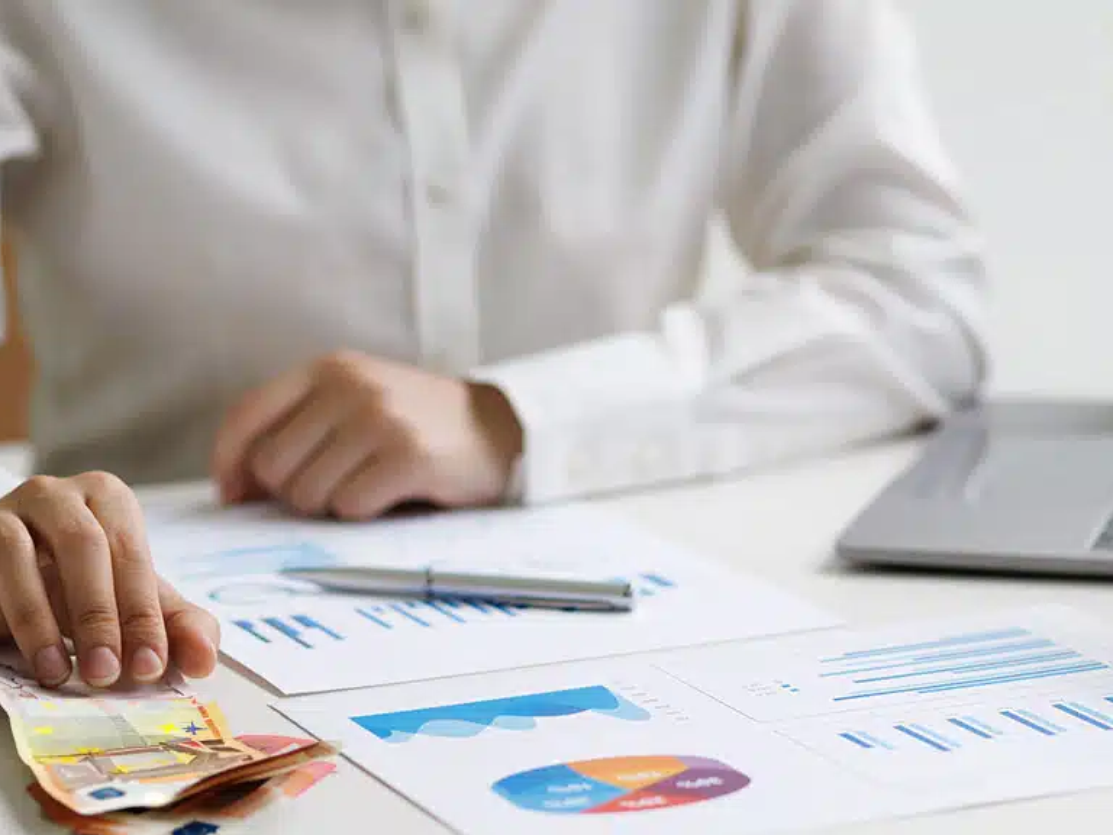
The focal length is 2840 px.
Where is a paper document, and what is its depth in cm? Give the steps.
Position in the image: (452, 631)
Edges: (157, 561), (835, 619)
Span in pixels = √((835 - 157)² + (619 - 561)²) = 680 px
Actual span ≈ 25.4 cm
Distance = focal length · actual span / span in pixels = 2840 · 25.4 / 680 = 106.1 cm
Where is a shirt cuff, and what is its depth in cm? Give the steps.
Position in the image: (603, 412)
Edges: (525, 444), (702, 368)
Span in pixels = √((702 - 525)² + (444 - 368)²) = 193 px
Actual span ≈ 8.7 cm
Distance = focal length · actual span / span in pixels = 2840 · 8.7 / 193 = 128.0 cm
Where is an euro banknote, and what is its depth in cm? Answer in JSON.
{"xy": [128, 741], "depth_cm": 89.8}
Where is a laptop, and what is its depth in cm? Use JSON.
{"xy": [1048, 496], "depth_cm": 117.9}
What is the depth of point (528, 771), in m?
0.881
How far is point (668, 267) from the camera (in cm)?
151.0
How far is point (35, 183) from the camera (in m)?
1.371
